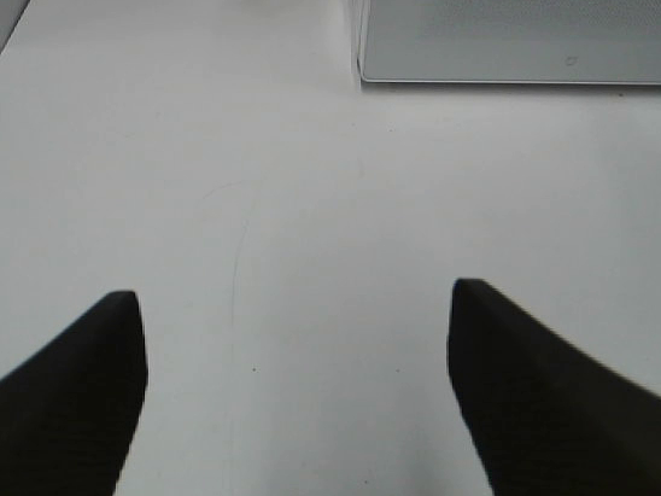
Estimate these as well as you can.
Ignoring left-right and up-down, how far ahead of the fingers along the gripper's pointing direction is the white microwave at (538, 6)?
37.4 cm
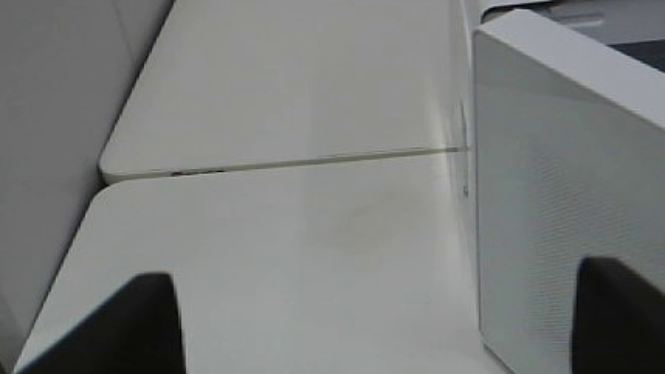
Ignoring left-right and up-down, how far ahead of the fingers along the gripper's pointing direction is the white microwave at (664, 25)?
28.8 cm
